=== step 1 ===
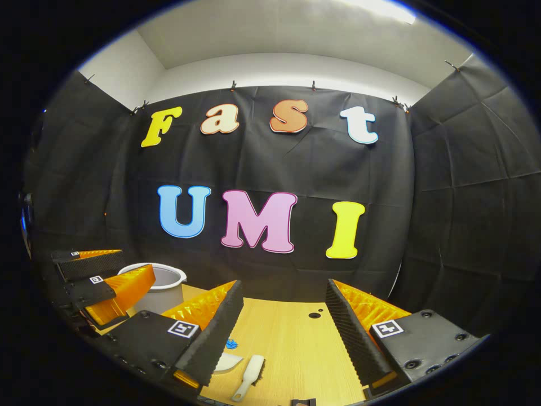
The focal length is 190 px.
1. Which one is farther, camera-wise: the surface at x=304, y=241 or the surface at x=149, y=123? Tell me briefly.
It's the surface at x=149, y=123.
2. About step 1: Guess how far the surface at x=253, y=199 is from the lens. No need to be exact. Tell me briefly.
About 0.86 meters.
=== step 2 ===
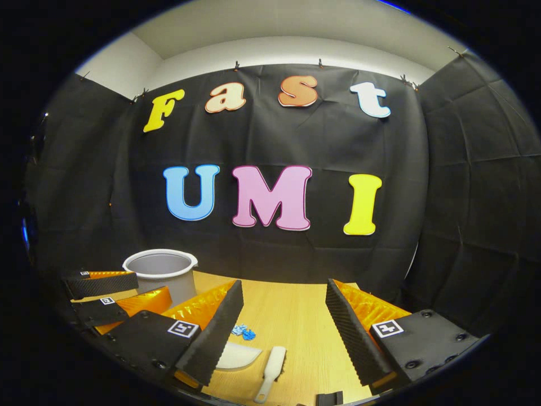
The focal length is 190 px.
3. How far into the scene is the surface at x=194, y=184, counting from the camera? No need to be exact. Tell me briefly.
The surface at x=194, y=184 sits about 0.88 meters away.
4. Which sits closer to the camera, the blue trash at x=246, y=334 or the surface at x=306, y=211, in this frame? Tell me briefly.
Should be the blue trash at x=246, y=334.
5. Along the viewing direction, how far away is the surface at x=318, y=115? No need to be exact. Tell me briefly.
Roughly 0.77 meters from the viewpoint.
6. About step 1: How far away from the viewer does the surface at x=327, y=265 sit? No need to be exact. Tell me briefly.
0.77 meters.
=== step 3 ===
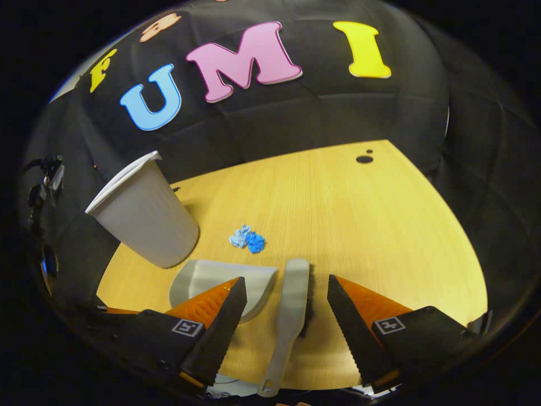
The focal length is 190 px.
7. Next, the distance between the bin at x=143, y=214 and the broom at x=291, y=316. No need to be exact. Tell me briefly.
It comes to 0.30 meters.
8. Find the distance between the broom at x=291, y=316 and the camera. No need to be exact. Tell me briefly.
0.18 meters, roughly.
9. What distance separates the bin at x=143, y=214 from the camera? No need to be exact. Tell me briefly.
Around 0.27 meters.
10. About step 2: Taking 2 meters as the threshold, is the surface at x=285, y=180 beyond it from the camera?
No.
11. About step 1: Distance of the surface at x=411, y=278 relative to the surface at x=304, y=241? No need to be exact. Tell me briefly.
Roughly 0.58 meters in a straight line.
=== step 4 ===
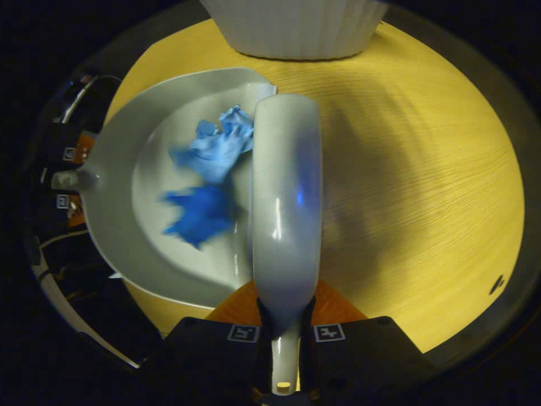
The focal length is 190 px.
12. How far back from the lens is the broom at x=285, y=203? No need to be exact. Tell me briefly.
Somewhere near 0.08 meters.
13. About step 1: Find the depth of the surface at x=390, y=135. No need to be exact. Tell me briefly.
That's 0.80 meters.
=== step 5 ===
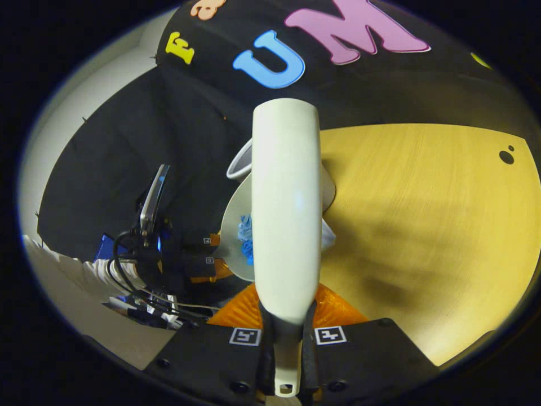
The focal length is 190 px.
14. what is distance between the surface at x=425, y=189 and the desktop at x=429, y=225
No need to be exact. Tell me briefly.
~0.10 meters
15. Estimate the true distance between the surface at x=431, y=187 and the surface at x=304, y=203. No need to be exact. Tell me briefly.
Roughly 0.36 meters.
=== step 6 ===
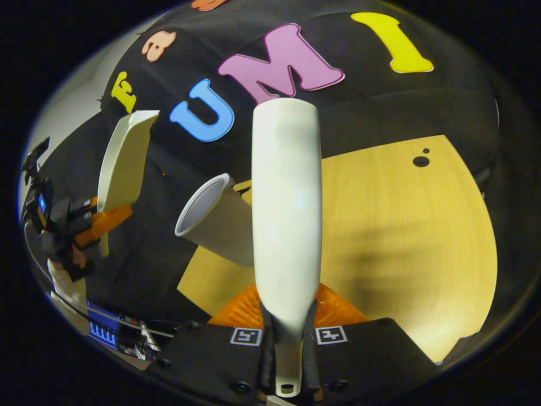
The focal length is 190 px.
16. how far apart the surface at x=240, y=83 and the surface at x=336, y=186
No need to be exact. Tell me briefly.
Approximately 0.49 meters.
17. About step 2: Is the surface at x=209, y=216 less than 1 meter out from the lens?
Yes.
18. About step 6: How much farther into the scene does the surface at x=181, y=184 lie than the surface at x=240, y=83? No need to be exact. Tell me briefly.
Something like 0.37 meters.
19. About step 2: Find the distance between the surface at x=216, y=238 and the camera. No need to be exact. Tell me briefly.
Approximately 0.86 meters.
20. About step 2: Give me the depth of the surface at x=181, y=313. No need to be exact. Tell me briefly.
Somewhere near 0.08 meters.
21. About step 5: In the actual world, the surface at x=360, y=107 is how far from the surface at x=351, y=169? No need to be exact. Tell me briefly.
Straight line: 0.27 meters.
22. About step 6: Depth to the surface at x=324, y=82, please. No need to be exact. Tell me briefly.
The depth is 0.38 meters.
